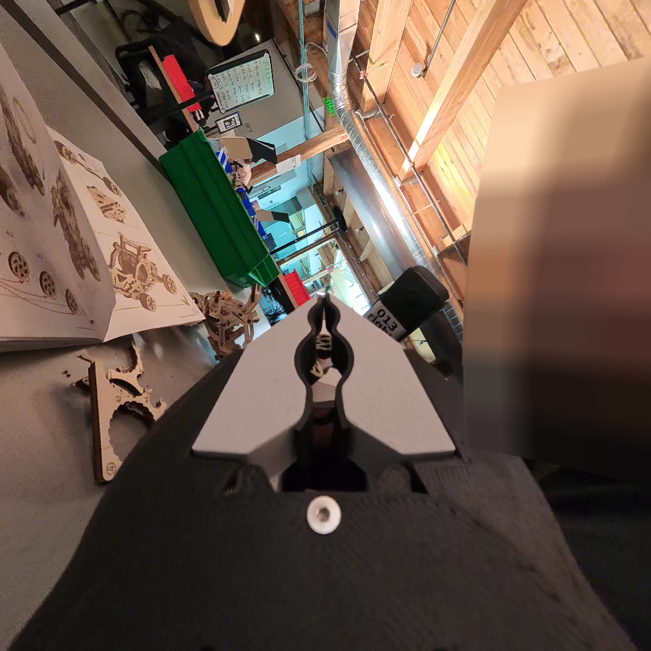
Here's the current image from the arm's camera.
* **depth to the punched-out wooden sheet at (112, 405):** 0.13m
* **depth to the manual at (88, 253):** 0.12m
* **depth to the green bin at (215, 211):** 0.53m
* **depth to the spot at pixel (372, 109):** 4.32m
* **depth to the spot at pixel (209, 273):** 0.47m
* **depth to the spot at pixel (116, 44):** 4.07m
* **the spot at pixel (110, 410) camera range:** 0.13m
